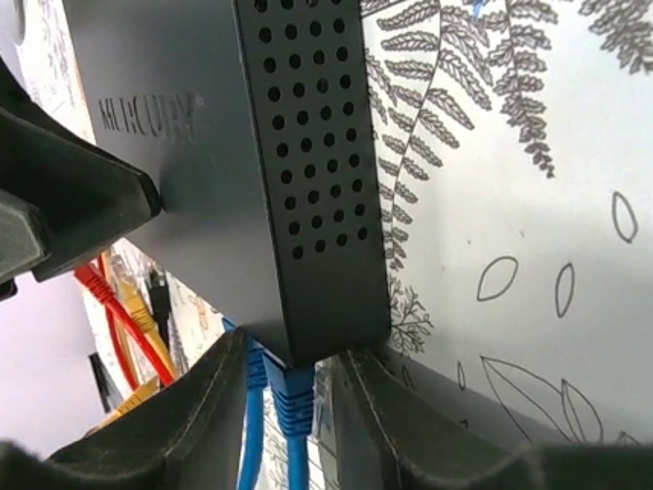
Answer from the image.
**Question:** Which one is closer to the lens, the spot at (35, 200) or the plug at pixel (294, 393), in this image?
**Answer:** plug at pixel (294, 393)

**Question:** distance the plug at pixel (294, 393) and the spot at (291, 470)
Report lengths in inches. Just the number.
**Answer:** 1.1

**Question:** depth of the spot at (54, 210)
Report lengths in inches. Just the number.
**Answer:** 7.6

